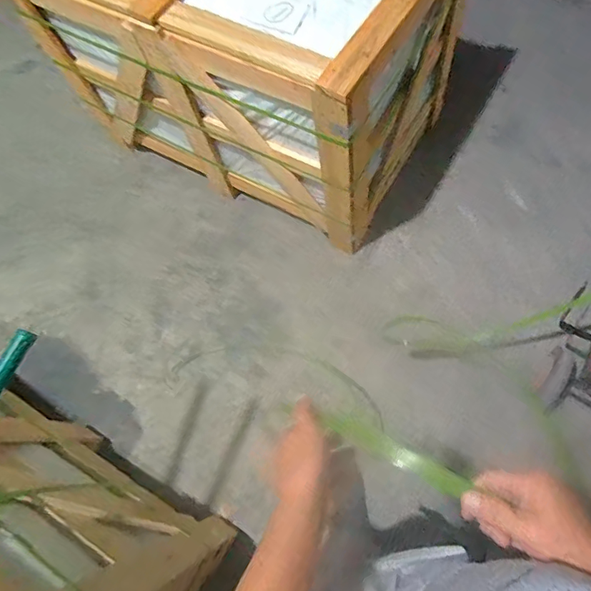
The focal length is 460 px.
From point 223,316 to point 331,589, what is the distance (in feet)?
3.722

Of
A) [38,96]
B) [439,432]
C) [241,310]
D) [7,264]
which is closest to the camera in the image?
[439,432]

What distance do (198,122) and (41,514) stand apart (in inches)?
40.24

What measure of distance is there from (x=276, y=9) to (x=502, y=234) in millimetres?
1127

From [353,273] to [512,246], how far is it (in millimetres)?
646

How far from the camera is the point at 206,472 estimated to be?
1.400 m

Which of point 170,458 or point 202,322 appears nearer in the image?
point 170,458

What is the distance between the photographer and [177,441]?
4.716 feet

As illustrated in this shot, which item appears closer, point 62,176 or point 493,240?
point 493,240

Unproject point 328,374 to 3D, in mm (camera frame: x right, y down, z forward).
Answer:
(114, 242, 1468)

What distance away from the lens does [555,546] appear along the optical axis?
36.9 centimetres

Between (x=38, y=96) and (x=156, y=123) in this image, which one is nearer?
(x=156, y=123)

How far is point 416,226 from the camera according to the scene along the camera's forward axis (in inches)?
62.22

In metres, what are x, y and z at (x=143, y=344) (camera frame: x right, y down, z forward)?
(-0.473, 0.150, 1.591)

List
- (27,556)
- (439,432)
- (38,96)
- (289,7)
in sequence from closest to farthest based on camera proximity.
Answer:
(27,556)
(289,7)
(439,432)
(38,96)

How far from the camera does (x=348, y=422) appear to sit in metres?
1.412

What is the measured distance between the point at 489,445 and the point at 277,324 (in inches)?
29.28

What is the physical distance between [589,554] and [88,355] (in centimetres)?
154.7

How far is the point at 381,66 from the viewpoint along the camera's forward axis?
1.288 meters

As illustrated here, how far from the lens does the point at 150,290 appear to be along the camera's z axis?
1.667 meters

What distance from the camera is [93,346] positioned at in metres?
1.633

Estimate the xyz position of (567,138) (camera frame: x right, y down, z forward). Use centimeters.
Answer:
(109.9, -63.2, 167.0)

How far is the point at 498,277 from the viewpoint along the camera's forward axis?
161.2cm
